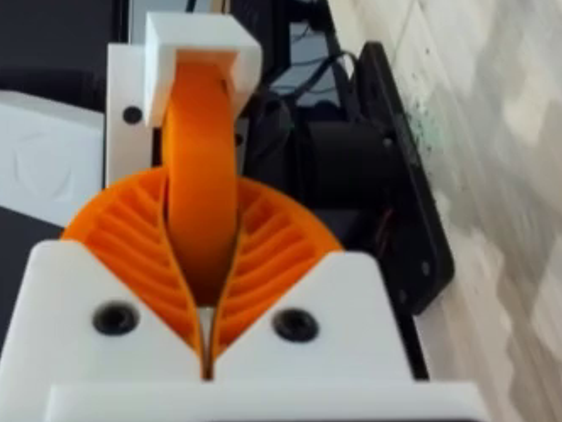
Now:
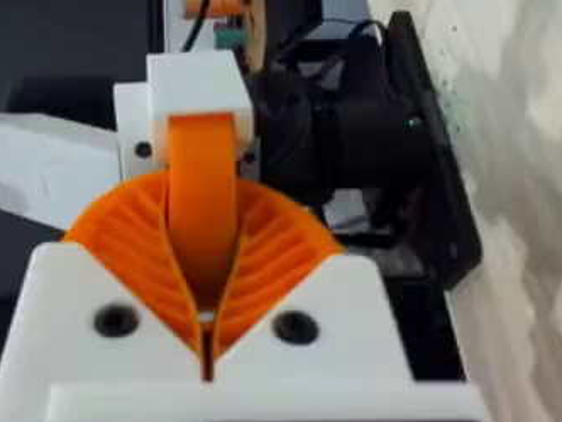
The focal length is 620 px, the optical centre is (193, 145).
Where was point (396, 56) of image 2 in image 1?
[368, 84]
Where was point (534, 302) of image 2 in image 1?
[510, 311]
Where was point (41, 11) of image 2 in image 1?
[5, 60]
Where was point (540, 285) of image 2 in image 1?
[518, 292]
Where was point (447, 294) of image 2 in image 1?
[416, 318]
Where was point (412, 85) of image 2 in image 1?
[383, 110]
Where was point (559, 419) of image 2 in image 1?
out of view
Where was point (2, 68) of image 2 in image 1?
out of view
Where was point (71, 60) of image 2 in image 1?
hidden
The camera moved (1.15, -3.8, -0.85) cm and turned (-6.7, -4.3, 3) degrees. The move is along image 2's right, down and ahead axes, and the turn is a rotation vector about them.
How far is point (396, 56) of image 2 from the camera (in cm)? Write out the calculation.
In image 1: (368, 84)
Lens distortion: small
Without the rotation = (368, 84) rotated by (6.7, 4.3, -3) degrees = (418, -4)
Shift in y = -4 - 56 = -60 px
Pixels from centre = -4 - 145 = -149 px
Depth = (focal length · move down - pixels from centre · move ahead) / shift = (620 · (-3.8) - (-149) · (-0.85)) / (-60) = (-2356 - 126.65) / (-60) = -2482.65 / (-60) = 41.4 cm
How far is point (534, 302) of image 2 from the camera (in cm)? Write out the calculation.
In image 1: (510, 311)
Lens distortion: small
Without the rotation = (510, 311) rotated by (6.7, 4.3, -3) degrees = (570, 222)
Shift in y = 222 - 302 = -80 px
Pixels from centre = 222 - 145 = 77 px
Depth = (focal length · move down - pixels from centre · move ahead) / shift = (620 · (-3.8) - 77 · (-0.85)) / (-80) = (-2356 - (-65.45)) / (-80) = -2290.55 / (-80) = 28.6 cm
